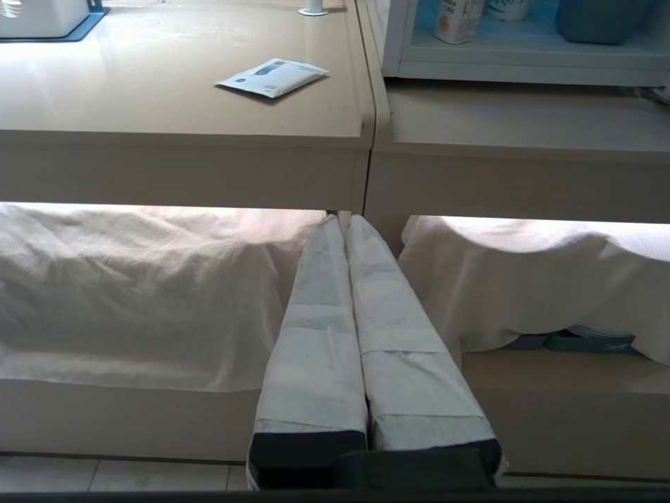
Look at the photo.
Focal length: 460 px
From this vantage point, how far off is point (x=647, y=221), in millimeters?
591 millimeters.
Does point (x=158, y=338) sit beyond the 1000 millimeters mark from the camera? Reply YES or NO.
NO.
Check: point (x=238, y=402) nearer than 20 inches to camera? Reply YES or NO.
NO.
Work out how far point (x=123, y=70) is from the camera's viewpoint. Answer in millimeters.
617 millimeters.
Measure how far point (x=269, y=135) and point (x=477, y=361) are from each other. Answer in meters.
0.624 meters.
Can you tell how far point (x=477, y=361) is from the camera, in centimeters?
89.0 centimeters.
